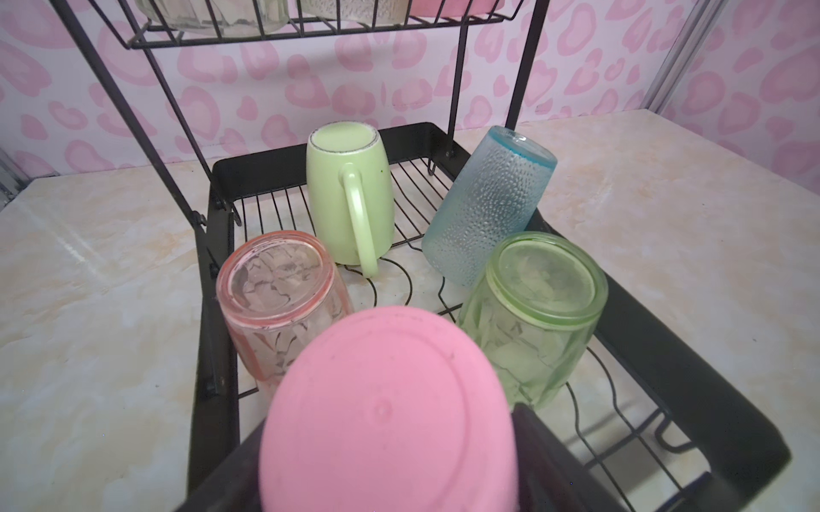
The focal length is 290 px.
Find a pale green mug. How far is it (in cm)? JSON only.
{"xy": [348, 167], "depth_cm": 21.9}
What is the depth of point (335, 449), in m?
0.062
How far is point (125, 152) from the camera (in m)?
0.470
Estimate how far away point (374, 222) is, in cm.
25.3
